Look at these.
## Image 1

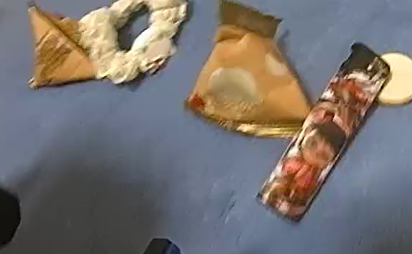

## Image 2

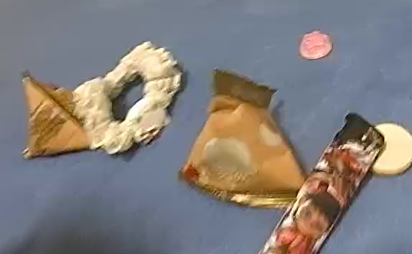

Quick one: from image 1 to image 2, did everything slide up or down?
down

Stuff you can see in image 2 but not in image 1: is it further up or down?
up

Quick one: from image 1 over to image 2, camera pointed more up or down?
up

